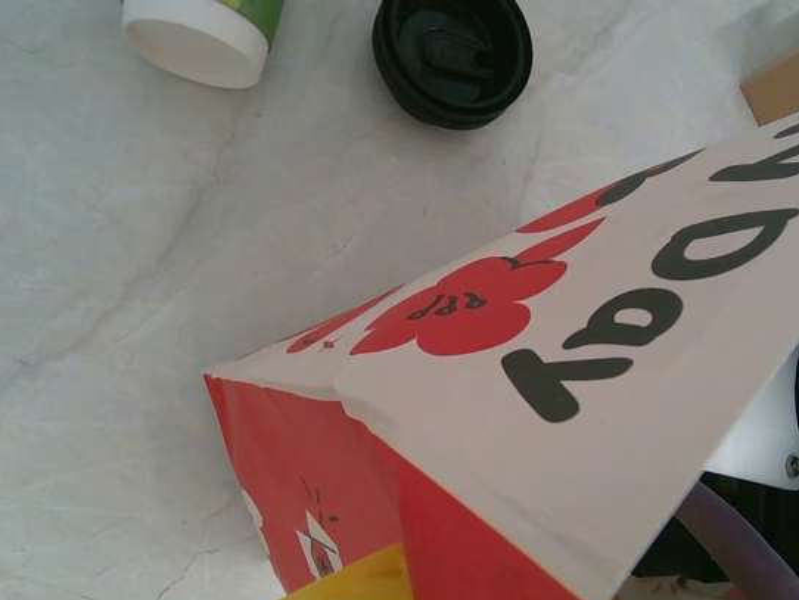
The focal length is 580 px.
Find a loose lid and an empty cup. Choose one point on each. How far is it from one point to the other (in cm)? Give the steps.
Loose lid: pixel (451, 61), depth ≈ 33.0 cm
Empty cup: pixel (196, 39), depth ≈ 25.2 cm
Gap in the image plane ≈ 11.8 cm
Depth gap = 33.0 - 25.2 = 7.8 cm
Total distance = √(gap in the image plane² + depth gap²) = √(11.8² + 7.8²) = 14.1 cm
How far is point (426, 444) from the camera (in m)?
0.07
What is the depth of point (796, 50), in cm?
39.9
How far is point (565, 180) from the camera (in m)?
0.38
